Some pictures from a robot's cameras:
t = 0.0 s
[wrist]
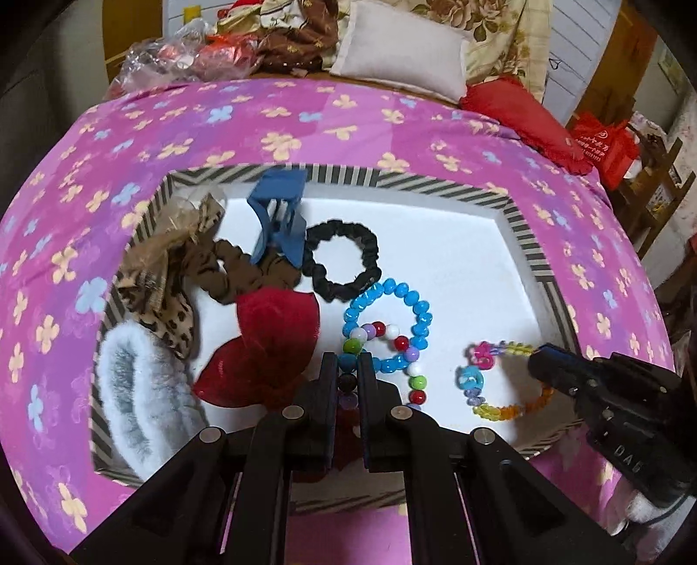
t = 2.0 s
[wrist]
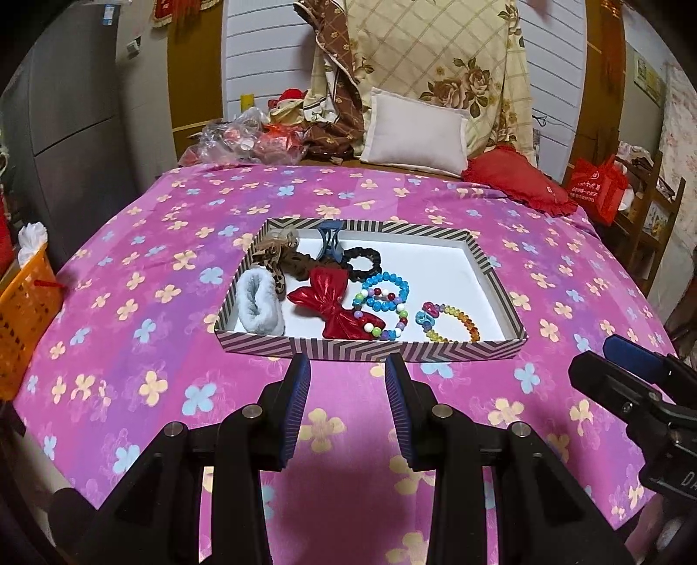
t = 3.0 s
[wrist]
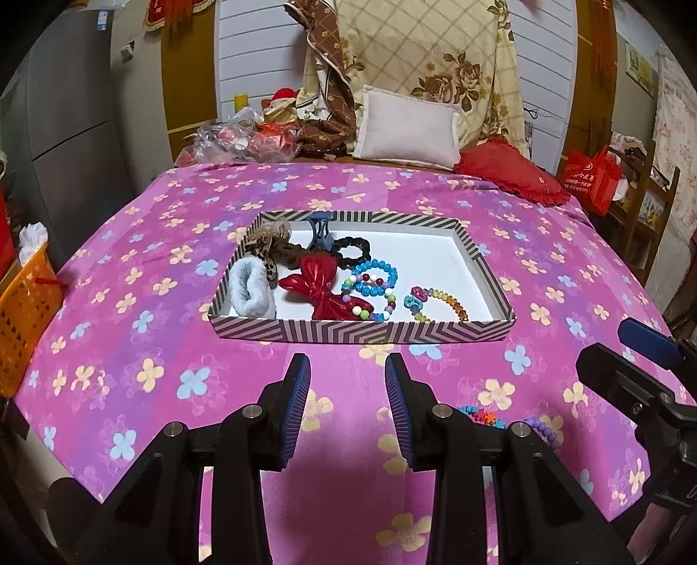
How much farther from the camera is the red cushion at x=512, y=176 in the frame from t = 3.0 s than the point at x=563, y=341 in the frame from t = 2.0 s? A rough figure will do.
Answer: 40cm
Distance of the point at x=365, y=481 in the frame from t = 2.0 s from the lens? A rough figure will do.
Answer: approximately 18cm
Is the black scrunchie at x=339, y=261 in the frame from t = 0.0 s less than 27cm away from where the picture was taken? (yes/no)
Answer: yes
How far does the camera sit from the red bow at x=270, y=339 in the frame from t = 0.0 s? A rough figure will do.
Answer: approximately 13cm
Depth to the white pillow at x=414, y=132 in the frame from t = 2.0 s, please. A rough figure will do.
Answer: approximately 84cm
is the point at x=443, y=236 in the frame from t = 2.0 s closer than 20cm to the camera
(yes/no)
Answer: no
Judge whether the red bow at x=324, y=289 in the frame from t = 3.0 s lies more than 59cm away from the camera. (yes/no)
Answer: no
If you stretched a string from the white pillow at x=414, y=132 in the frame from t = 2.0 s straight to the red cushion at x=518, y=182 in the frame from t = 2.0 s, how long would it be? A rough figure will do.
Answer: approximately 42cm
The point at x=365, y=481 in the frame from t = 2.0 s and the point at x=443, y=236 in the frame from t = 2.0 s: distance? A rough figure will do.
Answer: approximately 36cm
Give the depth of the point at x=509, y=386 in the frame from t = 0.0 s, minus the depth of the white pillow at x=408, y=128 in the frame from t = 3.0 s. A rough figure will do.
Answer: -68cm
